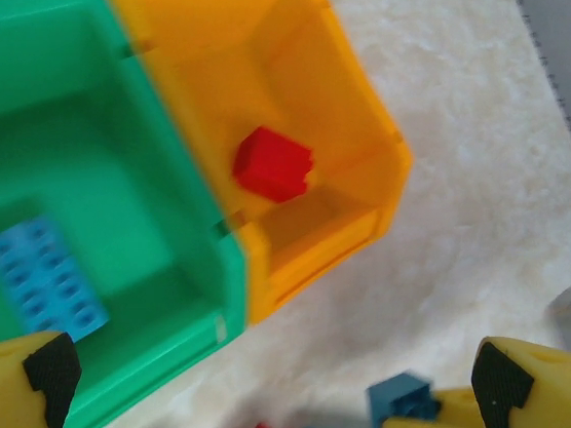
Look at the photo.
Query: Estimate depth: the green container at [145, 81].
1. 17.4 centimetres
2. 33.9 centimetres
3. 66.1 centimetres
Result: 1
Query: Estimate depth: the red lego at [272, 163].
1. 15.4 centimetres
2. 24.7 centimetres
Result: 2
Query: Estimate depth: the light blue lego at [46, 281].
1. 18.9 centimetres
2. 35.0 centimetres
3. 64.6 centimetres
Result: 1
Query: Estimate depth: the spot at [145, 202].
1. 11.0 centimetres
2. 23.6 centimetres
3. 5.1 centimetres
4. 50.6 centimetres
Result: 2
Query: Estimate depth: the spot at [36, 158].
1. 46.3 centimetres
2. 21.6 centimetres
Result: 2
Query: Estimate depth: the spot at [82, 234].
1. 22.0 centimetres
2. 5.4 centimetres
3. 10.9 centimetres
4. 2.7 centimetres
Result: 1
